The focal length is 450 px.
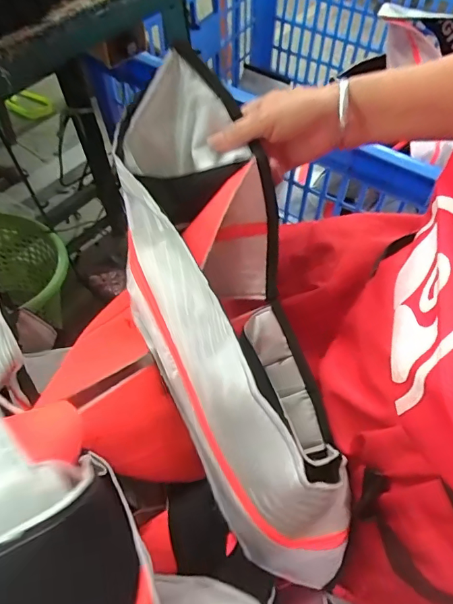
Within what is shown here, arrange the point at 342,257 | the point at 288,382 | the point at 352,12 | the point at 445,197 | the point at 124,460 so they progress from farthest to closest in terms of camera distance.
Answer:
1. the point at 352,12
2. the point at 342,257
3. the point at 288,382
4. the point at 124,460
5. the point at 445,197

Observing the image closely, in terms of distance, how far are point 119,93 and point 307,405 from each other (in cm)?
69.6

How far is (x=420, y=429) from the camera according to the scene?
24.6cm

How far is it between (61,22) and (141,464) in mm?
428

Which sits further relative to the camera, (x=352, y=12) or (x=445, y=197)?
(x=352, y=12)

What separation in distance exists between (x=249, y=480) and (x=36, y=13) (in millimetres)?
490

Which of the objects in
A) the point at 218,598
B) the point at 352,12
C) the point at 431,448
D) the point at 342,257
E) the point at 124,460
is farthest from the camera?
the point at 352,12

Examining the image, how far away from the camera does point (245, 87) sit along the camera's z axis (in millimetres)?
1215

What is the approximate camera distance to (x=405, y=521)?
1.055ft

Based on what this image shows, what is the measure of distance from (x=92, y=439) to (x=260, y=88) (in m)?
1.149

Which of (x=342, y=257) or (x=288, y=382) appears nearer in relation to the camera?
(x=288, y=382)

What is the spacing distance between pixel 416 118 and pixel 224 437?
31.2 centimetres

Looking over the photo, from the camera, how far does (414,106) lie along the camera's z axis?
381 millimetres

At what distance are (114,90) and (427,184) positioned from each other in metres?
0.565

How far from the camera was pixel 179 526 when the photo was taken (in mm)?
393

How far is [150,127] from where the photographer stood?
413mm

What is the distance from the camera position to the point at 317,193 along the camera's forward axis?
2.325 ft

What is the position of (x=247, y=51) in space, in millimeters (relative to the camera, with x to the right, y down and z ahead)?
(55, -646, 1152)

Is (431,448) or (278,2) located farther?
(278,2)

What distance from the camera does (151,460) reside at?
0.382 m

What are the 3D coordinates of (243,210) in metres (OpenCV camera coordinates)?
(0.016, -0.084, 0.412)

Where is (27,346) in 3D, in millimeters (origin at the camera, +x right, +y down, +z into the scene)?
(-218, 48, 489)

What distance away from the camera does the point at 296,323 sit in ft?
1.524
